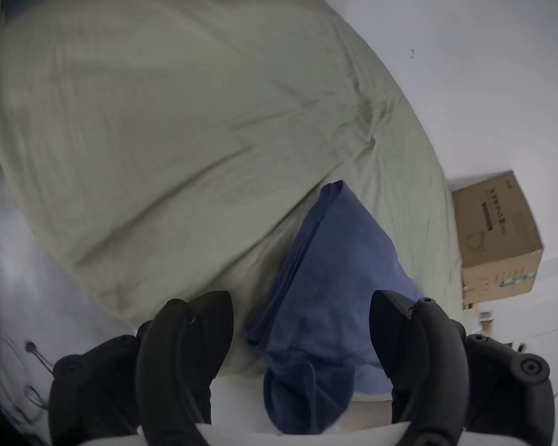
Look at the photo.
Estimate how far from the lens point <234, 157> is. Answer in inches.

Roughly 5.3 in from the viewpoint.

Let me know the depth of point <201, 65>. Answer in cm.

It's about 13.0 cm away.

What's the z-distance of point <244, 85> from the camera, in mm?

Around 152 mm.

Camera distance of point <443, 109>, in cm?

Around 74.1 cm.

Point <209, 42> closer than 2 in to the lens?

no

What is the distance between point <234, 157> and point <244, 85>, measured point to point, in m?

I get 0.076 m.

